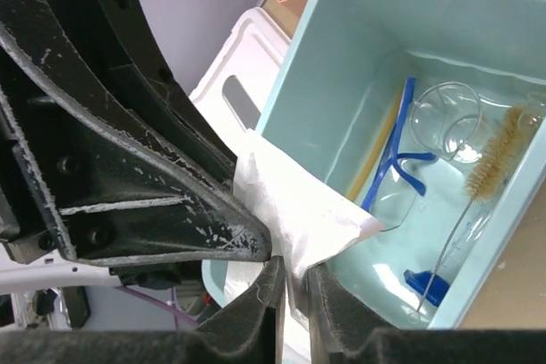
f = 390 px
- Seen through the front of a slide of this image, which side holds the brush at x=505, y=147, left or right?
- Right
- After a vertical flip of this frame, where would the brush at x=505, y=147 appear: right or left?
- Right
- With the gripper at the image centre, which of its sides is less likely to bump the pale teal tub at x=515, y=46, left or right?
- Left
